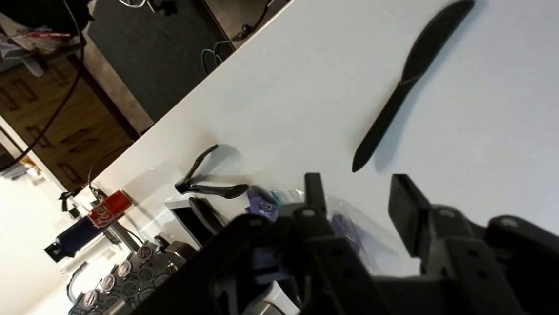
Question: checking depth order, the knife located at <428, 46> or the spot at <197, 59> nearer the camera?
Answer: The knife located at <428, 46>

